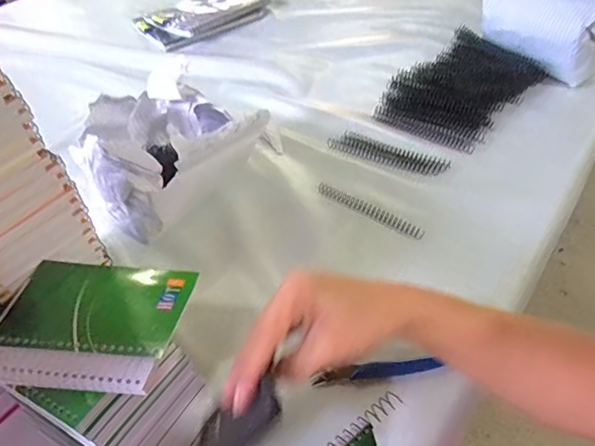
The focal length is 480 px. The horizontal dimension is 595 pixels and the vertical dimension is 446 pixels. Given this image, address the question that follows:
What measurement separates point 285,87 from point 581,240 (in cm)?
116.4

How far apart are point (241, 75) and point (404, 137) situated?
31.8 cm

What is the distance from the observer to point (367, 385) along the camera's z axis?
0.40 meters

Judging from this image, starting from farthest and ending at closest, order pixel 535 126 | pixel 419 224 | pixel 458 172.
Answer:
pixel 535 126 > pixel 458 172 > pixel 419 224

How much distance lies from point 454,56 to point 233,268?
1.598ft

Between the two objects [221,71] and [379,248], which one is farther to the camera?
[221,71]

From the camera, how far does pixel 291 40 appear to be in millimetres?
956

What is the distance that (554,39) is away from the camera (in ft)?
2.21

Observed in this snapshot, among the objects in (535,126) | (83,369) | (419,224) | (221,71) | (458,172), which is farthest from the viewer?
(221,71)

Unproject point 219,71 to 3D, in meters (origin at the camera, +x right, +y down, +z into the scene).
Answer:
(-0.128, -0.252, 0.833)

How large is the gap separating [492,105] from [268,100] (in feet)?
1.07

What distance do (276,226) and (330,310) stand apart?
273 mm

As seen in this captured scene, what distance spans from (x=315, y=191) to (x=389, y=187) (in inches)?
3.59

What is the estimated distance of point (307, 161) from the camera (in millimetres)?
634

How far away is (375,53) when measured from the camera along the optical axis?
81.5 cm

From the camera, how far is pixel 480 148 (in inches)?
24.29

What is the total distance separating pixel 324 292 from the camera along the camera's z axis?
0.978ft

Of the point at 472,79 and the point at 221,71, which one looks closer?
the point at 472,79

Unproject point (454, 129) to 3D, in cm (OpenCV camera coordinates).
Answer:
(21.3, -12.6, 64.1)

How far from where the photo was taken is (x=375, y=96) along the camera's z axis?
72.9 centimetres

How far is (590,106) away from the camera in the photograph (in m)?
0.71

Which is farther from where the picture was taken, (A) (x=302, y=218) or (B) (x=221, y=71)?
(B) (x=221, y=71)

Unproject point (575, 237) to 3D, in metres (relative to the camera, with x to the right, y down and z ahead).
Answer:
(0.887, 0.046, 1.455)
